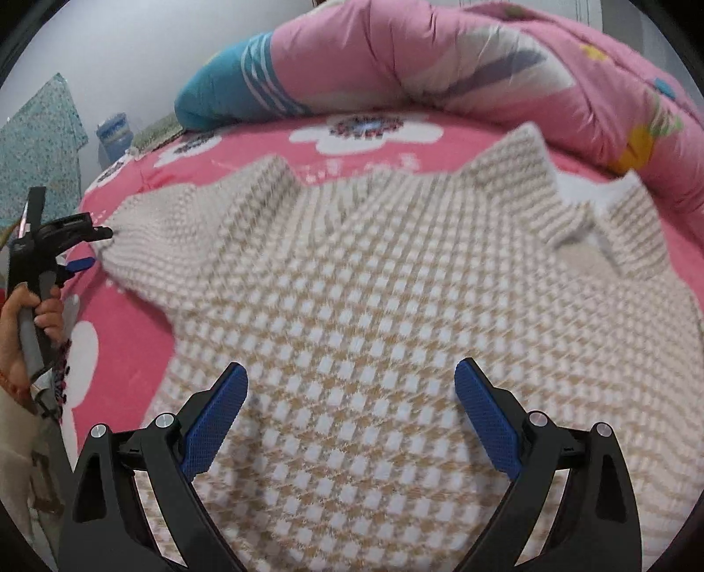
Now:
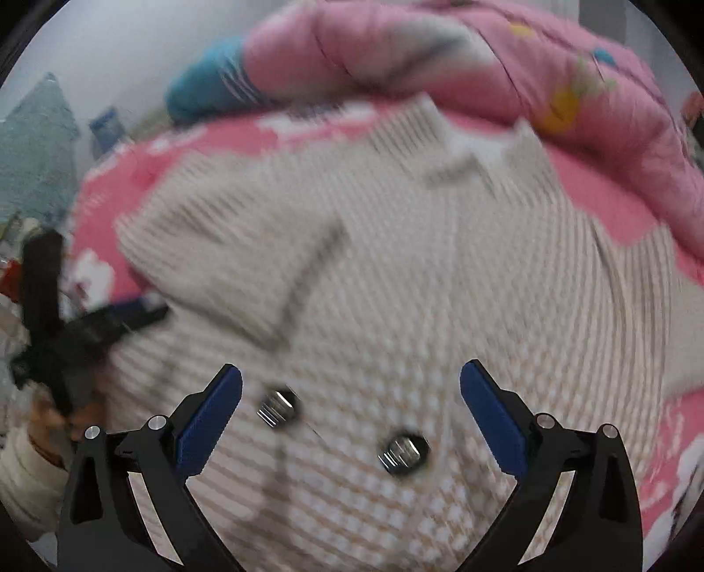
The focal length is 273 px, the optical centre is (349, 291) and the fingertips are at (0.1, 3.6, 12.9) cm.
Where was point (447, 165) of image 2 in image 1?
[561, 217]
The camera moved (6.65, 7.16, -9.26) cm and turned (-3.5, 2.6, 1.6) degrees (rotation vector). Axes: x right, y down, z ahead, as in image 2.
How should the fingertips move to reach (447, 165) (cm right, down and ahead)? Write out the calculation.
In image 1: (561, 217)
Lens distortion: too large to triangulate
Depth ≈ 24.7 cm
Right of the camera ≈ 10.1 cm
Down from the camera ≈ -13.0 cm
Offset = (right, down, depth) − fingertips = (10.1, -13.0, 24.7) − (0.1, 3.6, 12.9) = (10.0, -16.6, 11.8) cm
Would the fingertips close on that exact spot? no
